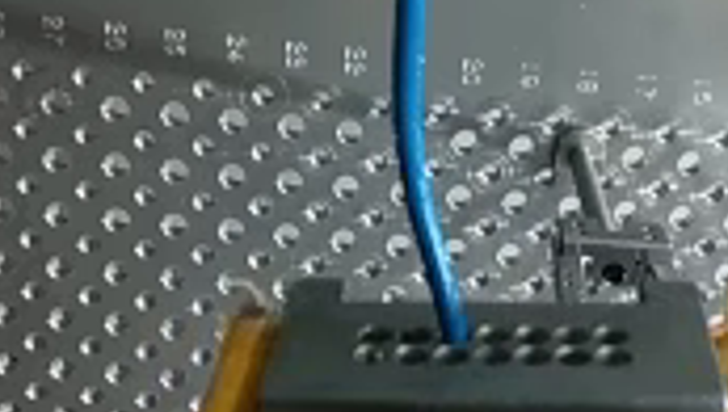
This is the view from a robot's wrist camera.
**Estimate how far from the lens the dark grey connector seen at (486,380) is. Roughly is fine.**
5in

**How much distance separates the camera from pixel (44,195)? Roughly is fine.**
18in

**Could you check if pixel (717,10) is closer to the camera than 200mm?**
No

